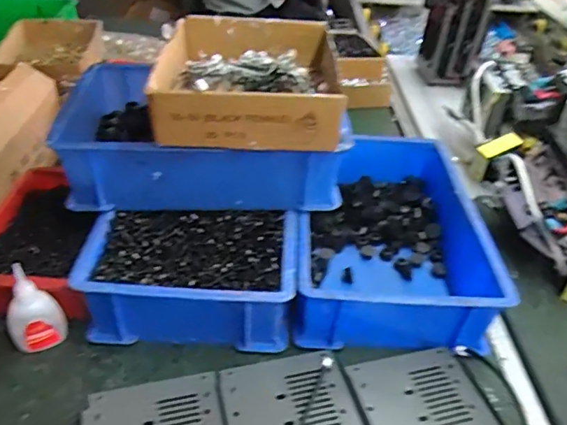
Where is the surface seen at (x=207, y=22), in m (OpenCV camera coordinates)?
(-0.093, -0.233, 0.602)

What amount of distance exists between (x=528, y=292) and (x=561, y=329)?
59mm

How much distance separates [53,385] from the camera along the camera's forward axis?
448 millimetres

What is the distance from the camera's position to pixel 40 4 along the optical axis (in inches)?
51.84

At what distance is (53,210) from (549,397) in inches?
21.37

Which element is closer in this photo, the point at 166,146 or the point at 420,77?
the point at 166,146

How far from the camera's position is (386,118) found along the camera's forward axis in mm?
961

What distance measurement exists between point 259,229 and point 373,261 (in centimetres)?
16.2

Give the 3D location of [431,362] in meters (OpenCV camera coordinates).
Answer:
(0.143, 0.145, 0.477)

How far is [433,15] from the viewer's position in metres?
1.058

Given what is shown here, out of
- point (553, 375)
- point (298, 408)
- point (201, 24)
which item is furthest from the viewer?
point (201, 24)

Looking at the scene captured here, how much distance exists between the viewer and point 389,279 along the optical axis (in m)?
0.578

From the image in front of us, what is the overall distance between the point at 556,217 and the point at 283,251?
317 millimetres

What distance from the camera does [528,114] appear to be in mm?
746

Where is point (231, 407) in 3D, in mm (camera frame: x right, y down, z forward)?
(-45, 169, 422)

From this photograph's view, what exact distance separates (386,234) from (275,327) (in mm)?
217

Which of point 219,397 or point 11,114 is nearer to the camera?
point 219,397

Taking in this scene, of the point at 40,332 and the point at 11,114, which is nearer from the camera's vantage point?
the point at 40,332

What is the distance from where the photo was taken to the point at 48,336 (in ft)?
1.528

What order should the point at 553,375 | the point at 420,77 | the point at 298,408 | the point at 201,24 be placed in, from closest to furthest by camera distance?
the point at 298,408 < the point at 553,375 < the point at 201,24 < the point at 420,77

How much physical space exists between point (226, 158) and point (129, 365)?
219mm

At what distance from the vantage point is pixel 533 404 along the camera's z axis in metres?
0.467

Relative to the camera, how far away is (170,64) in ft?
1.730
